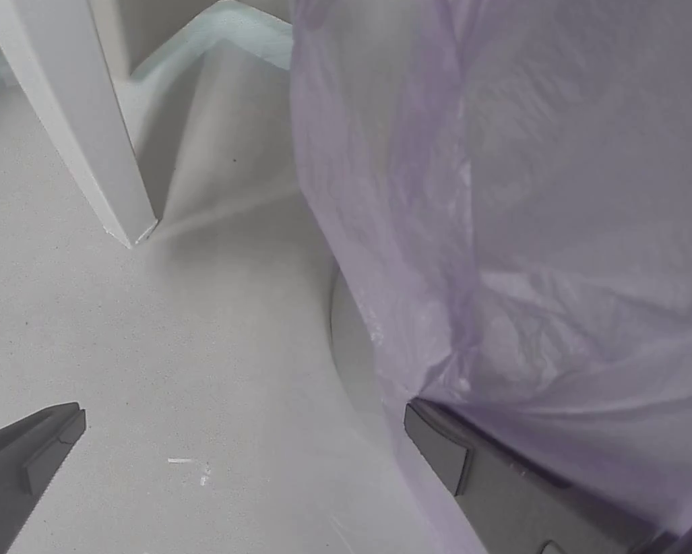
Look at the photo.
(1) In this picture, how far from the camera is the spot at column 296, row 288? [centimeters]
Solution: Around 21.5 centimeters.
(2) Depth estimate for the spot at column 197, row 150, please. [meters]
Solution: Around 0.224 meters.
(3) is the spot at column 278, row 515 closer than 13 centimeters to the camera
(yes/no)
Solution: No.
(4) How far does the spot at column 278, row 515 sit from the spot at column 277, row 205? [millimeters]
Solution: Around 189 millimeters.
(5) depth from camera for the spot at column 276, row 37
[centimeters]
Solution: Around 29.3 centimeters.
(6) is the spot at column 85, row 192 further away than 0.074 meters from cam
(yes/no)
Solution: Yes.
